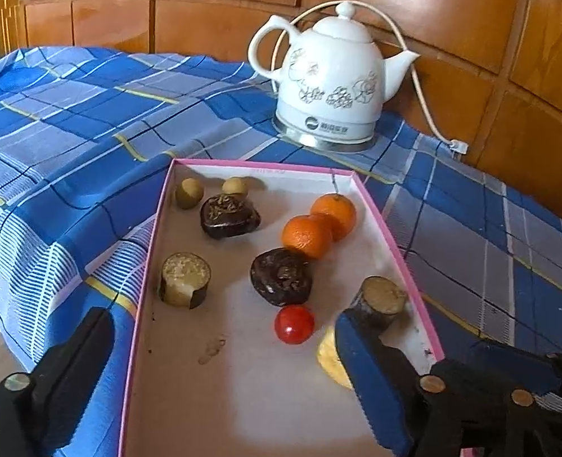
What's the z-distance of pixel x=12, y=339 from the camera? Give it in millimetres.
The camera is 229 mm from pixel x=12, y=339.
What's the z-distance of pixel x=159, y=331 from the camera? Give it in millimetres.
The camera is 209 mm from pixel x=159, y=331.
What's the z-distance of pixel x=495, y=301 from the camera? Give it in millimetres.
The camera is 295 mm from pixel x=495, y=301.
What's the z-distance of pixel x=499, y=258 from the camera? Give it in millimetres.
The camera is 350 mm from pixel x=499, y=258.
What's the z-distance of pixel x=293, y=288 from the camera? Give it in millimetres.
The camera is 232 mm from pixel x=293, y=288.
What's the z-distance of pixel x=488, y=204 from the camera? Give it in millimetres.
The camera is 440 mm from pixel x=488, y=204.
